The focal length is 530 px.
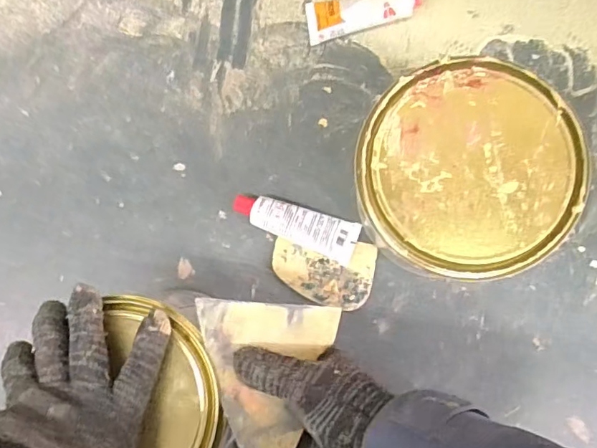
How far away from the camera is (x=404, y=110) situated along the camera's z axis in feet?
1.271

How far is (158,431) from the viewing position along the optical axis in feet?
1.254

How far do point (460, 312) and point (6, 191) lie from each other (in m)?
0.485

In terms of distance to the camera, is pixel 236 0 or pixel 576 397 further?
pixel 236 0

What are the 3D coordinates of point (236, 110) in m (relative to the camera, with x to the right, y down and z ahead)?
(-0.063, -0.116, 0.543)

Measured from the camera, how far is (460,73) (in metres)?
0.385

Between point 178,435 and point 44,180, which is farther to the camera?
point 44,180

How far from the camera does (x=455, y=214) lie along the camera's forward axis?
37.7cm

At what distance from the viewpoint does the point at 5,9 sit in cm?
58.4

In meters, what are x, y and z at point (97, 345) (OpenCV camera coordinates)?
(-0.142, 0.086, 0.375)

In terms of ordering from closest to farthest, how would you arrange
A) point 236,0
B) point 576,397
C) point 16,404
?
point 16,404
point 576,397
point 236,0

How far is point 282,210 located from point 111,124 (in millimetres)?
209

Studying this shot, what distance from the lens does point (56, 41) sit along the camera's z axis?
57.3 cm

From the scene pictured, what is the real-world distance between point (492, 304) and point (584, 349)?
0.297ft

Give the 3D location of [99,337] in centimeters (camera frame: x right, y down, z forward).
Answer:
(-14.2, 8.1, 37.9)

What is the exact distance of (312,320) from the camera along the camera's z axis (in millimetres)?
423

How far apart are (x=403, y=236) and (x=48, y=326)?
0.267 metres

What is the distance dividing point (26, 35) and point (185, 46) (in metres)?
0.179

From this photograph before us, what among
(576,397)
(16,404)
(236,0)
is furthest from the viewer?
(236,0)

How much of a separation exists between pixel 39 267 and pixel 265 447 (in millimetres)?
323

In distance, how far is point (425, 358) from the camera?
1.640 ft

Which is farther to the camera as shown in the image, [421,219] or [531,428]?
[531,428]

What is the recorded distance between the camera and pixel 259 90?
21.35 inches
